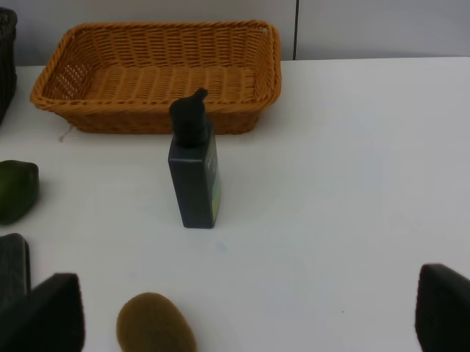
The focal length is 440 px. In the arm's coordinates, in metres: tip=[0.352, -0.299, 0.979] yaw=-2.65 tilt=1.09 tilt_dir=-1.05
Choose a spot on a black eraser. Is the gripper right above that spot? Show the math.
Black eraser: at (11, 265)
Spot straight below the gripper: below the image
Error right in the image ≈ -0.231 m
Error up in the image ≈ 0.156 m
Image right, in the arm's axes = (cos(yaw), sin(yaw)) = (cos(-2.65), sin(-2.65)) = (-0.882, -0.472)
Image up, in the arm's axes = (-sin(yaw), cos(yaw)) = (0.472, -0.882)
Move = error right × image right + error up × image up = -0.231 × (-0.882, -0.472) + 0.156 × (0.472, -0.882) = (0.277, -0.029) m
Target = tip + move = (0.352, -0.299) + (0.277, -0.029) = (0.629, -0.328) m
Length of the move = √(0.277² + (-0.029)²) = 0.279 m
Lined up (within 0.02 m)? 0.279 ≥ 0.02, so no
